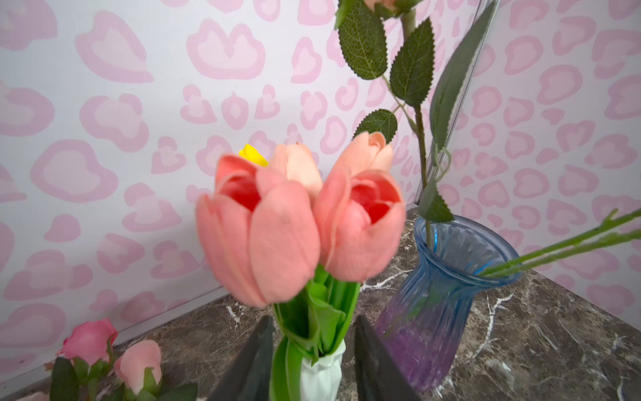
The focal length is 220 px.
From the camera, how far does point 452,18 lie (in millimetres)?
498

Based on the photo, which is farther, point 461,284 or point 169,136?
point 169,136

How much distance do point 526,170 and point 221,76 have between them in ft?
2.30

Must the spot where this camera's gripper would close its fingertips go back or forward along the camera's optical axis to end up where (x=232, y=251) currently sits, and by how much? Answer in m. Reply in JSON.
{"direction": "back", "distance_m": 0.036}

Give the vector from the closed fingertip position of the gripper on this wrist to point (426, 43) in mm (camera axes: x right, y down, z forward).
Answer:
(60, -128, 23)

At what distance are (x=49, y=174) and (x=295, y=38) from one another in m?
0.35

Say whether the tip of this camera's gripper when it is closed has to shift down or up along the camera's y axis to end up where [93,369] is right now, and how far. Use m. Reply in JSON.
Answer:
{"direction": "down", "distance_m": 0.122}

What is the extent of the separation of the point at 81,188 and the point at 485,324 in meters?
0.65

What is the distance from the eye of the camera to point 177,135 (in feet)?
1.01

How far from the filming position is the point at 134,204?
31.2 cm

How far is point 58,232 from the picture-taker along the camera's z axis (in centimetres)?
27.7

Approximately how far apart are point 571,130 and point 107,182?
2.766 ft

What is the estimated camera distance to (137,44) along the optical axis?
25.0cm

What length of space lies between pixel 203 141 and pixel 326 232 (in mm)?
317

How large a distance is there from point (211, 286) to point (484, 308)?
53.1 centimetres

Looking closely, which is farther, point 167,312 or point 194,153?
point 167,312

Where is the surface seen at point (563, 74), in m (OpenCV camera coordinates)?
(0.521, -0.245, 0.467)

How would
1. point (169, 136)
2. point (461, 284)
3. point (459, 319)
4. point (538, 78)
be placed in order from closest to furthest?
point (461, 284), point (459, 319), point (169, 136), point (538, 78)

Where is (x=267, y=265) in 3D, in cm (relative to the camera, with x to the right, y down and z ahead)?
(-1.3, 1.7, 6.2)

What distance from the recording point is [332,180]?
0.07 metres

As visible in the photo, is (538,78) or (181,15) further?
(538,78)

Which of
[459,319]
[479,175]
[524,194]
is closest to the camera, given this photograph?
[459,319]

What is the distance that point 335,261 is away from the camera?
0.08 meters

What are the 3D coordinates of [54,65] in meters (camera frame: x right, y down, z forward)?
(-0.258, -0.125, 0.223)

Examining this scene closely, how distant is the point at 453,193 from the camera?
704 millimetres

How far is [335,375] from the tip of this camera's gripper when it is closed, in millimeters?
133

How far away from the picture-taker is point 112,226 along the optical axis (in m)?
0.31
